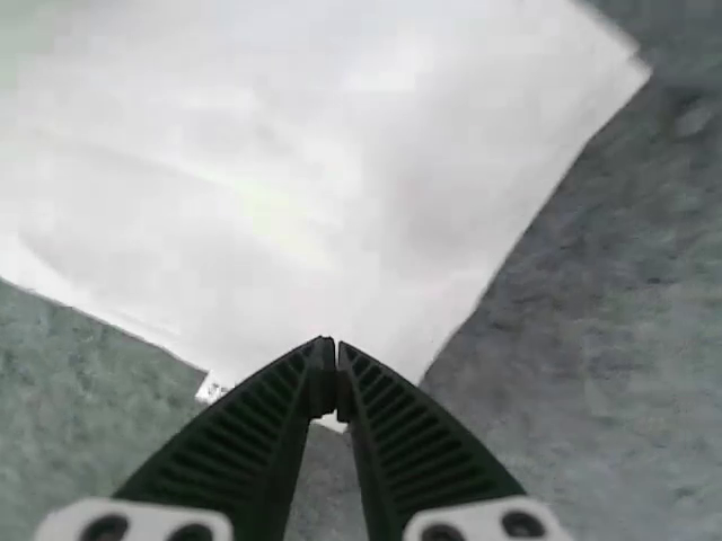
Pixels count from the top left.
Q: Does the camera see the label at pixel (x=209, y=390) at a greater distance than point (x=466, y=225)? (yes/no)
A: yes
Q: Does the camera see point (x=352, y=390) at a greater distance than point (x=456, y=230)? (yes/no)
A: no
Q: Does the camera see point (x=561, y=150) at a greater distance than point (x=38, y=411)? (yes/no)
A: no
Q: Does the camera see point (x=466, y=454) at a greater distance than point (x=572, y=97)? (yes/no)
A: no
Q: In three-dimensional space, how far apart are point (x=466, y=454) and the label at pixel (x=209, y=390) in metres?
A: 0.130 metres
